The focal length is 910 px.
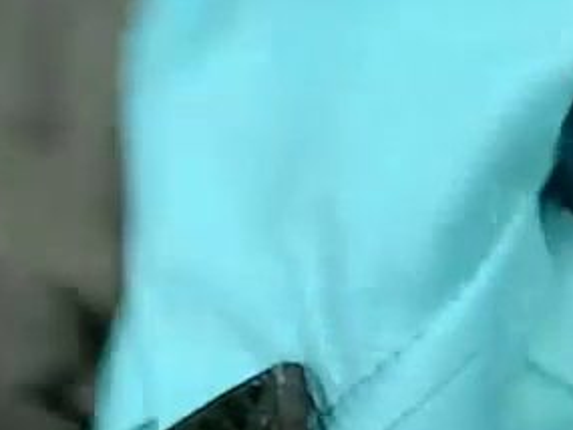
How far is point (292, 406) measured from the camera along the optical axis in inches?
4.85

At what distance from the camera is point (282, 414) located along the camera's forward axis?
4.82 inches

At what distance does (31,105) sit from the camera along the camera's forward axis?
0.188 meters

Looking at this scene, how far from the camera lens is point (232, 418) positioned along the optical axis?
4.66 inches

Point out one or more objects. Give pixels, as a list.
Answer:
- teal shirt (409, 175)
